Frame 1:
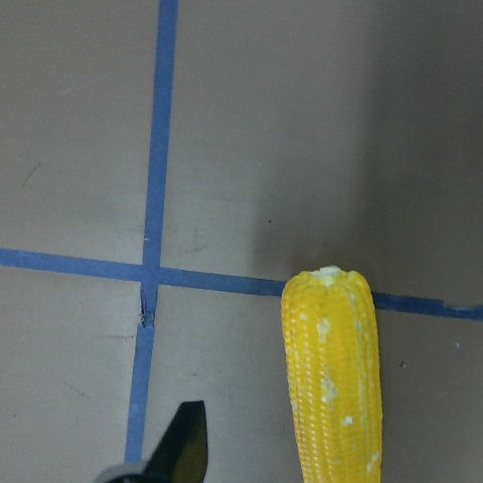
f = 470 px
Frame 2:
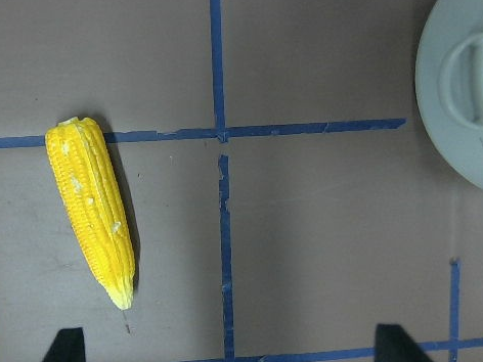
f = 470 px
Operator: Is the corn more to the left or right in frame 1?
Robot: Right
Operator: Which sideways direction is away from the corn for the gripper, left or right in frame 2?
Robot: Right
